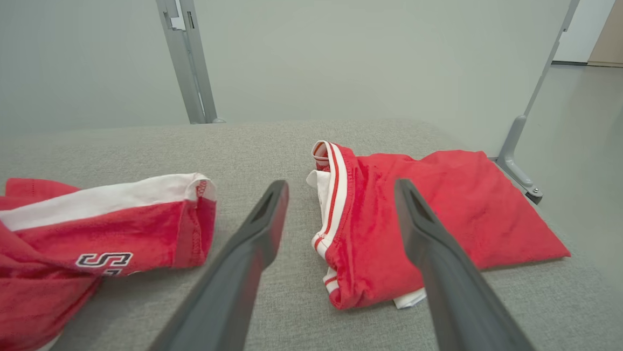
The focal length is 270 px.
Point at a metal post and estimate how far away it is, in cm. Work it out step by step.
Location: (184, 48)
Edges: (169, 50), (201, 43)
Size in the image = sqrt((201 - 169)**2 + (50 - 43)**2) = 33 px
Real size ~ 7.5 cm
Depth = focal length * real size / size in the image = 270 * 7.5 / 33 = 61.4 cm
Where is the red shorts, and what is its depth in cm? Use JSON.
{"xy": [95, 242], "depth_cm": 16.7}
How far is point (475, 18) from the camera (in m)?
0.67
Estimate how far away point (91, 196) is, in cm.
18.0
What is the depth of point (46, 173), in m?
0.29
